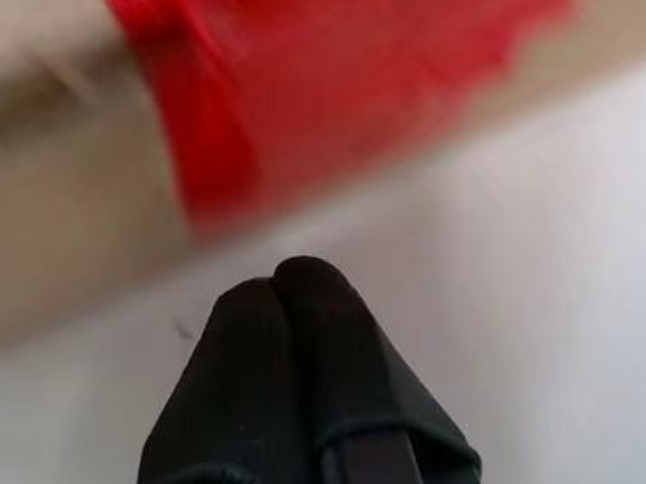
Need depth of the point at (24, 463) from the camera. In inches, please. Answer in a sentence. The point at (24, 463) has a depth from the camera of 3.7 in.
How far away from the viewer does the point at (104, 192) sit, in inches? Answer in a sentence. In camera coordinates, the point at (104, 192) has a depth of 2.6 in.
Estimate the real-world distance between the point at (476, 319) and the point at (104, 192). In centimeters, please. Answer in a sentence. The distance from the point at (476, 319) to the point at (104, 192) is 6.5 cm.
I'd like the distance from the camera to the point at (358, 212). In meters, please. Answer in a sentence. Looking through the camera, the point at (358, 212) is about 0.112 m away.
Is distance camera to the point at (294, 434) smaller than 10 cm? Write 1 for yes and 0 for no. 1
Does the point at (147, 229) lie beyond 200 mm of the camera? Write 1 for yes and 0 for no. 0
